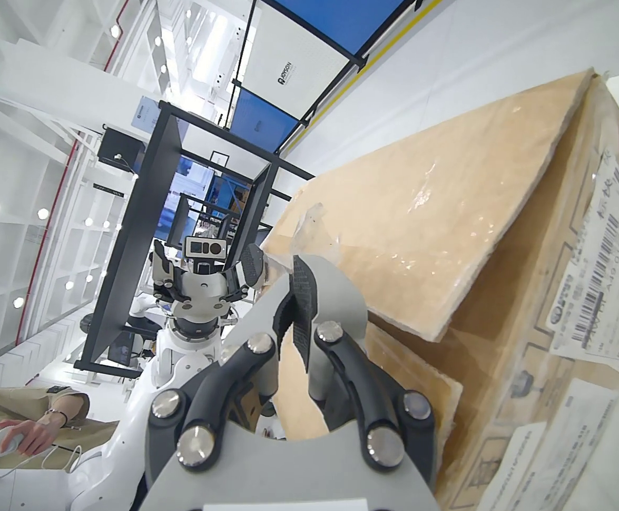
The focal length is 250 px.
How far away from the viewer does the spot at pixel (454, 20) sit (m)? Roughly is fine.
1.40 m
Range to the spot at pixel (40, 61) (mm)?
2430 mm
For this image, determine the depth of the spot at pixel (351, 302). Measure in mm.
91 mm
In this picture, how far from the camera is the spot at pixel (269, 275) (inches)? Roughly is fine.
12 in
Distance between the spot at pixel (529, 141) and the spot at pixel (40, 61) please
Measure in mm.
4403 mm
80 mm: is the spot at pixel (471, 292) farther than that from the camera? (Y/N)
Y
